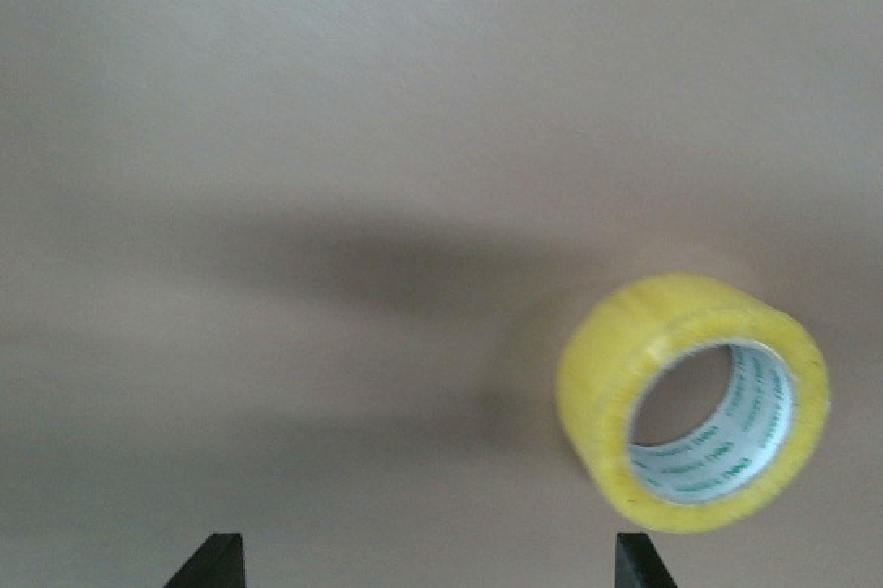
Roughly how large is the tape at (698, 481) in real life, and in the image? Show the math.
Real span: about 12.7 cm
Edges: (598, 306), (781, 489)
Span in pixels = sqrt((781 - 598)^2 + (489 - 306)^2) = 259 px
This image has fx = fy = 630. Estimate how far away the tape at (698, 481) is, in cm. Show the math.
Depth = focal length * real span / span in pixels = 630 * 12.7 / 259 = 30.9 cm
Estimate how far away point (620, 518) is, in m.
0.333
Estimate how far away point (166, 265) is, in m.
0.250
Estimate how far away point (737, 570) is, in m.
0.362
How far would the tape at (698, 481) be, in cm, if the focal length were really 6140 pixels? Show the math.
Depth = focal length * real span / span in pixels = 6140 * 12.7 / 259 = 301.1 cm
